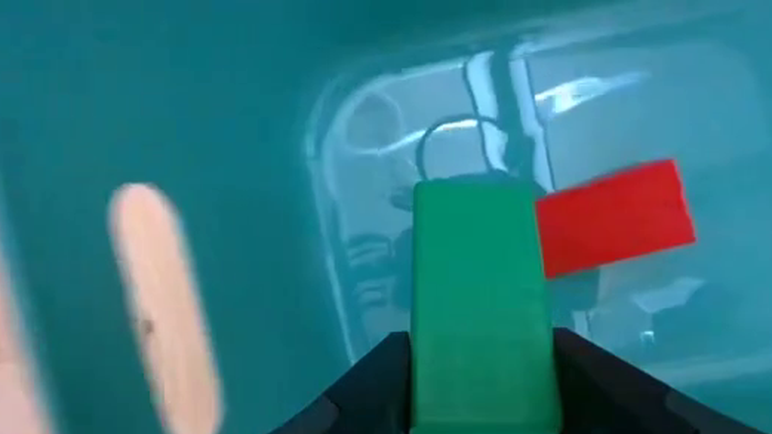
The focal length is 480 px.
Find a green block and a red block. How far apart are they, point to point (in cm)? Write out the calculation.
Green block: pixel (486, 405), depth ≈ 8.7 cm
Red block: pixel (614, 219), depth ≈ 16.5 cm
Offset across the image ≈ 6.7 cm
Depth offset = 16.5 - 8.7 = 7.8 cm
Total distance = sqrt(offset across the image^2 + depth offset^2) = sqrt(6.7^2 + 7.8^2) = 10.3 cm
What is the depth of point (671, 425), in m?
0.07
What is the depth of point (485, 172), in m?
0.18
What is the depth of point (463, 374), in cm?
9.0
